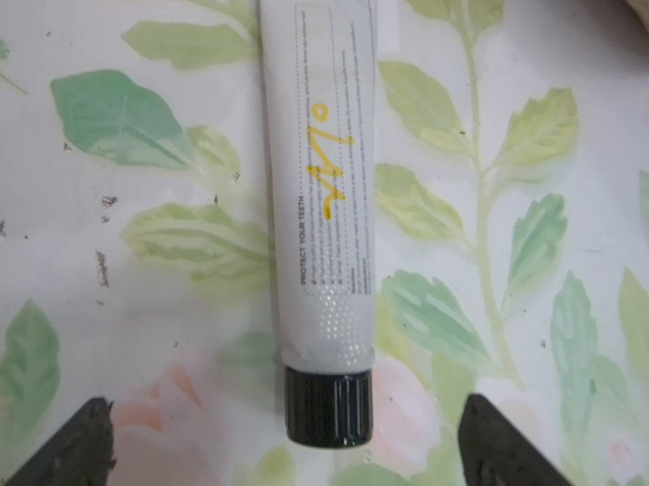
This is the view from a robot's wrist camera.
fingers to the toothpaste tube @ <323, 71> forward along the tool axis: 0.10 m
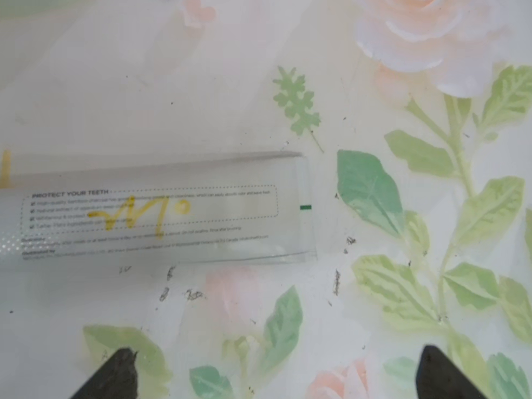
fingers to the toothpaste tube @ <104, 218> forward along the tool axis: 0.06 m
